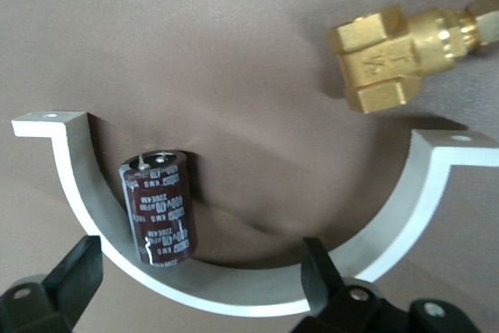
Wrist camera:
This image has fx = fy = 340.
In the wrist camera view, aligning the jaws with the small dark brown capacitor near (x=154, y=177) takes a move of 18 mm left and 43 mm up.
To be in line with the white curved bracket near (x=203, y=285), the fingertips should slide 1 mm right.
Along the camera's viewing axis, the white curved bracket near (x=203, y=285) is 166 mm out.
The vertical component of the white curved bracket near (x=203, y=285)'s offset from the gripper axis, in the wrist image, is 16 mm down.
The small dark brown capacitor near (x=154, y=177) sits 141 mm from the camera.
